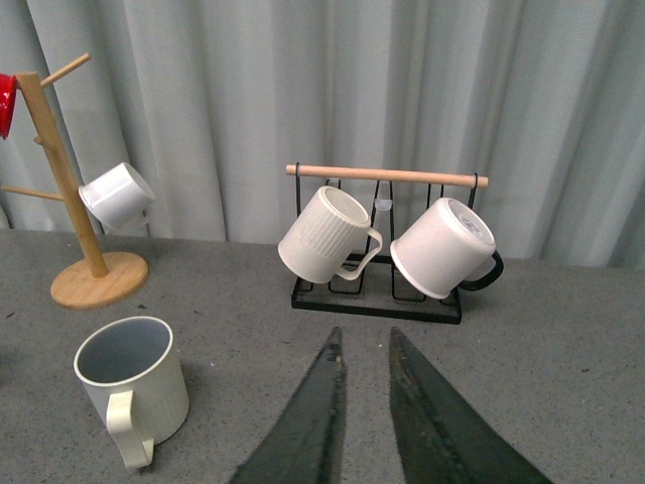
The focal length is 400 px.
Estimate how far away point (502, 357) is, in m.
0.470
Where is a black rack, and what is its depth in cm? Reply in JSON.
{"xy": [386, 296], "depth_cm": 56.6}
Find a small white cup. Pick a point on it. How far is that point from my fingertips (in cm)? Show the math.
Where the fingertips would meet: pixel (354, 337), depth ≈ 10.0 cm
Small white cup: pixel (333, 224), depth ≈ 45.5 cm
Forward = object depth - fingertip depth = 45.5 - 10.0 = 35.5 cm
Right of the fingertips ≈ 0.3 cm
Down from the fingertips ≈ -4.8 cm
Straight-line distance = √(forward² + right² + down²) = √(35.5² + 0.3² + (-4.8)²) = 35.8 cm
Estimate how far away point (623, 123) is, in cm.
55.1
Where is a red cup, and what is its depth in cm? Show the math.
Position in the image: (7, 81)
Edge pixels: (8, 76), (8, 133)
Size in the image = 133 - 76 = 57 px
Real size ≈ 5.9 cm
Distance from the camera = focal length × real size / size in the image = 400 × 5.9 / 57 = 41.4 cm
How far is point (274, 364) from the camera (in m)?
0.461
